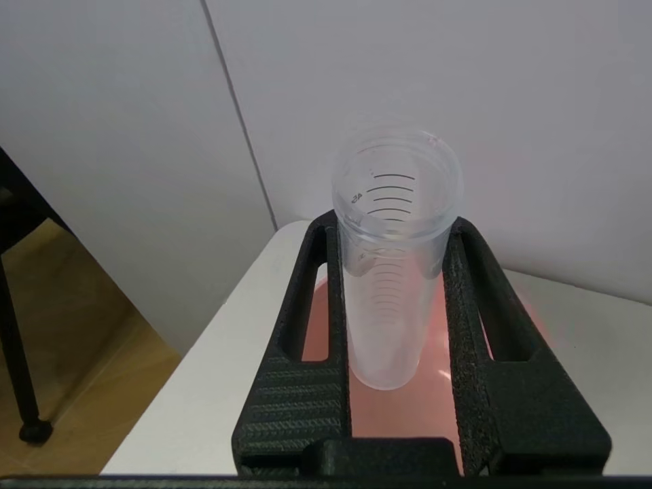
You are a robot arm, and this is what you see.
Operator: Where along the depth axis is the spot at <244, 198>, counting from the camera? Tell me briefly.
Robot: From the lens, the spot at <244, 198> is about 0.443m away.
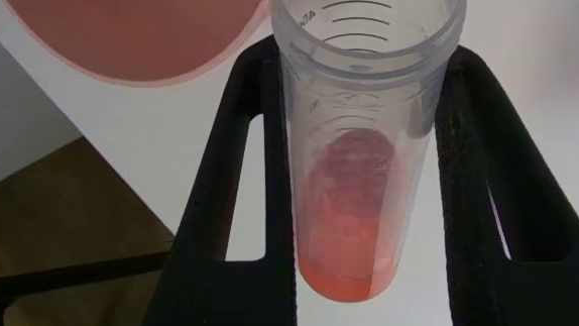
Operator: Where along the depth axis is the tube at <360, 149>, counting from the camera? Tell me briefly.
Robot: From the lens, the tube at <360, 149> is about 0.120m away.
